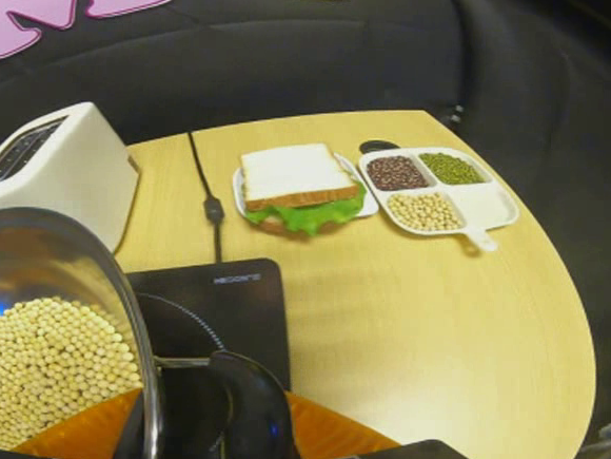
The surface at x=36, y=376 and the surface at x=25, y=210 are 12.2 centimetres apart.
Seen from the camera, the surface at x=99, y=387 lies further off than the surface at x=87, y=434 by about 6.4 centimetres.
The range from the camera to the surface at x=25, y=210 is 13.2 centimetres.
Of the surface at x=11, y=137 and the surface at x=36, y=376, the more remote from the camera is the surface at x=11, y=137.
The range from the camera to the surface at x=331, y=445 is 7.8 centimetres.
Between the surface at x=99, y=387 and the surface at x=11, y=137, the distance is 33.6 centimetres.
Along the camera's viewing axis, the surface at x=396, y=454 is 6.6 centimetres out.
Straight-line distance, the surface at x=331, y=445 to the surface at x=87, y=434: 8.3 centimetres.
